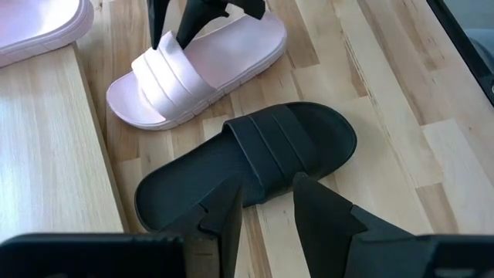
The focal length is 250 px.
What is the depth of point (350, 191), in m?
0.293
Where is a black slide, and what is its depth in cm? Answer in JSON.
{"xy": [292, 138], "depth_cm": 25.8}
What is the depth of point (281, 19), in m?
0.382
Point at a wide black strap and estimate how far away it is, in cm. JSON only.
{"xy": [275, 142], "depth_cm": 25.4}
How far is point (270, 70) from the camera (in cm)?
35.3
